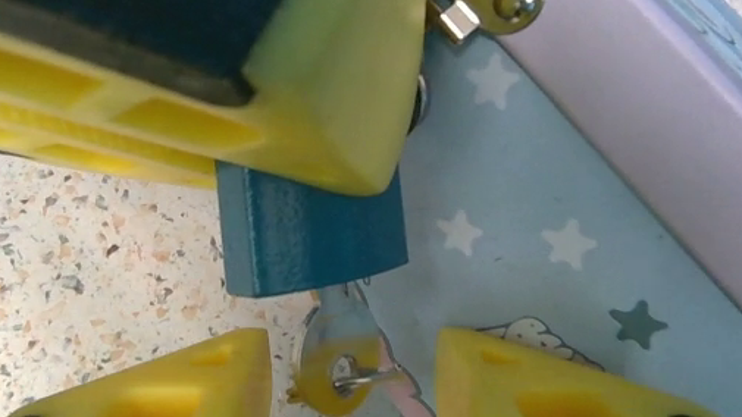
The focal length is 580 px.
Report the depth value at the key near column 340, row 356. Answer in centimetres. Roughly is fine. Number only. 8
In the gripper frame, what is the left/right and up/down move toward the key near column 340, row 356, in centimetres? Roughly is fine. left: 0 and up: 1
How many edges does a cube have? Twelve edges
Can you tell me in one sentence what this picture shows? Yellow gripper parts surround a teal padlock with a key below it, beside a pale blue box decorated with stars, on a speckled surface.
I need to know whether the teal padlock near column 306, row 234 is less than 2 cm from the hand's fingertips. No.
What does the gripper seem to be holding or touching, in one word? Padlock
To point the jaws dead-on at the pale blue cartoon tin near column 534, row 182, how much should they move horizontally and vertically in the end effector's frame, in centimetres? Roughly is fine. right: 3 and up: 3
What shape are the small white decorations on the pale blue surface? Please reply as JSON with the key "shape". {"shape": "star"}
